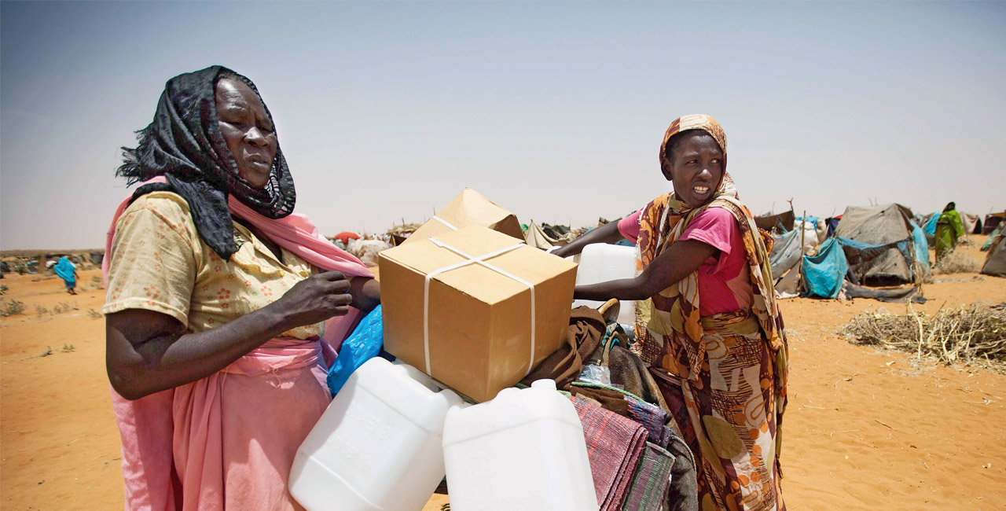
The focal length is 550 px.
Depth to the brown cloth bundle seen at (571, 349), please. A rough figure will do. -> Its depth is about 1101 mm.
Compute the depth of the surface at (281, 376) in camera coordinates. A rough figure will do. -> Estimated at 986 mm.
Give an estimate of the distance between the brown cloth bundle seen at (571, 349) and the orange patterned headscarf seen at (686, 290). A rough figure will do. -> Roughly 349 mm in a straight line.
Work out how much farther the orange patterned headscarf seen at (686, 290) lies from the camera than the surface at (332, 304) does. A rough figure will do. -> The gap is 334 mm.
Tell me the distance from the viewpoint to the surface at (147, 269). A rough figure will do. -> Somewhere near 825 mm.
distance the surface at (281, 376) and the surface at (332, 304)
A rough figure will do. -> Roughly 175 mm in a straight line.
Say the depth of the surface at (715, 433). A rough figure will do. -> About 1289 mm.
